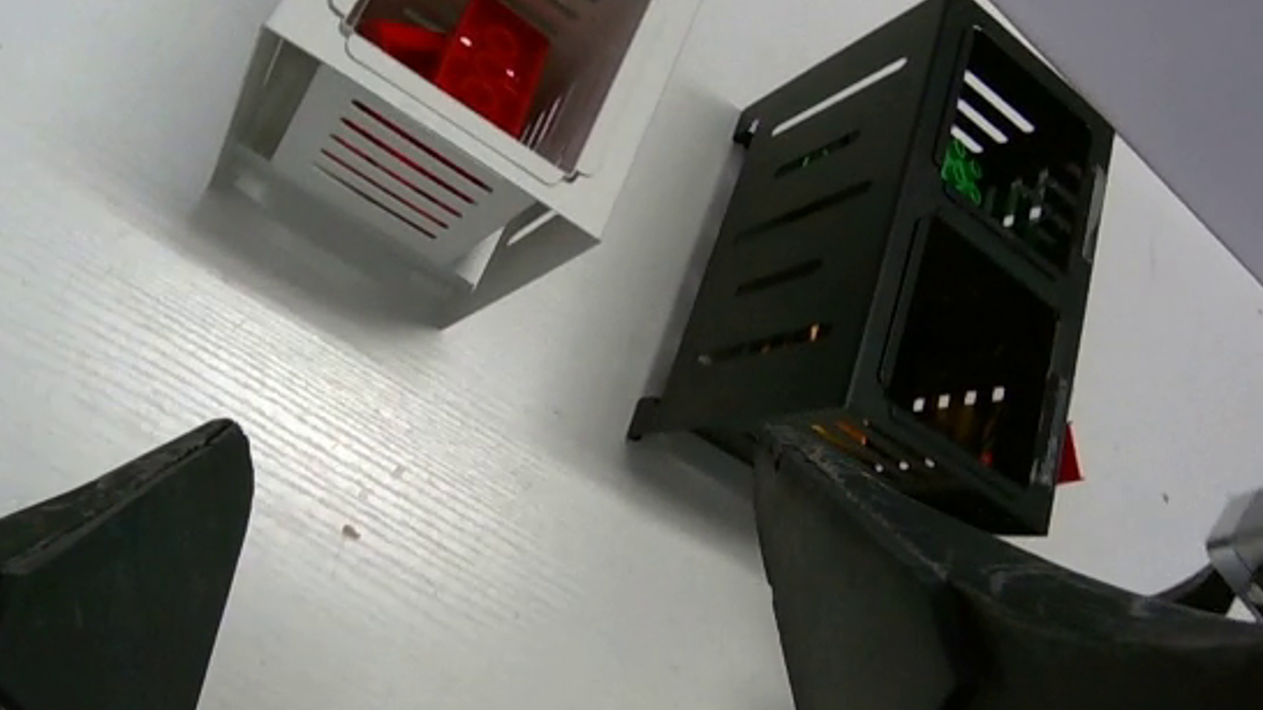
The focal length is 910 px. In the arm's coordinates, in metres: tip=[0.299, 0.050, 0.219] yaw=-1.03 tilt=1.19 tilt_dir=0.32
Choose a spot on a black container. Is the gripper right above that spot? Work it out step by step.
Black container: pixel (889, 304)
Where the gripper would land: (245, 512)
Offset right in the image ≈ 0.181 m
Offset up in the image ≈ 0.069 m
Image right, in the arm's axes = (cos(yaw), sin(yaw)) = (cos(-1.03), sin(-1.03)) = (0.515, -0.857)
Image up, in the arm's axes = (-sin(yaw), cos(yaw)) = (0.857, 0.515)
Move = offset right × image right + offset up × image up = 0.181 × (0.515, -0.857) + 0.069 × (0.857, 0.515) = (0.152, -0.120) m
Goal = tip + move = (0.299, 0.050) + (0.152, -0.120) = (0.451, -0.070) m
Distance to move = √(0.152² + (-0.120)²) = 0.194 m
Lined up (within 0.02 m)? 0.194 ≥ 0.02, so no
